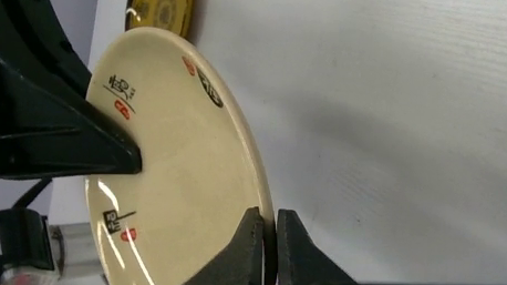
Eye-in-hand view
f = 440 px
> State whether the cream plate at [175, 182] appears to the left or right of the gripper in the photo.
left
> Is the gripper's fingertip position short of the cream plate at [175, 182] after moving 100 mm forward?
no
